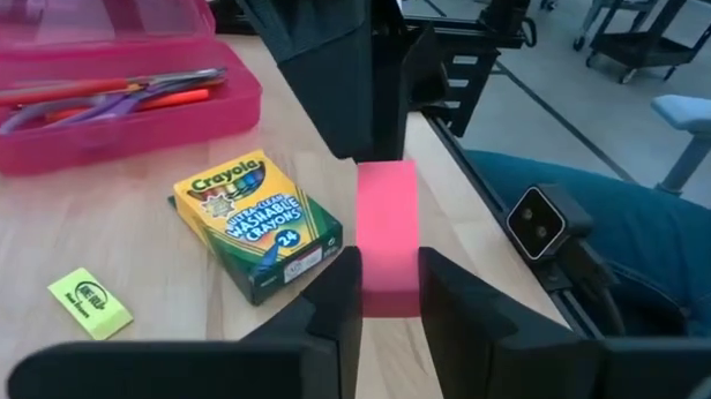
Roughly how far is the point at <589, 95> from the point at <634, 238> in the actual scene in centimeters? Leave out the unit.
259
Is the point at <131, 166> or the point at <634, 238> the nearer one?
point at <131, 166>
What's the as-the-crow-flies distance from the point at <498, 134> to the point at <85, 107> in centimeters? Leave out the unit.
207
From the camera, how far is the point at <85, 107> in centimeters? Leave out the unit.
32
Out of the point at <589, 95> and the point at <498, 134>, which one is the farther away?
point at <589, 95>
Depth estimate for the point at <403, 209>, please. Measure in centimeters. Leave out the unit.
12
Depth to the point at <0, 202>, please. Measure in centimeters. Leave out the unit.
26
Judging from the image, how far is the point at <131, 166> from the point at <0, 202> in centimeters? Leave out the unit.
8
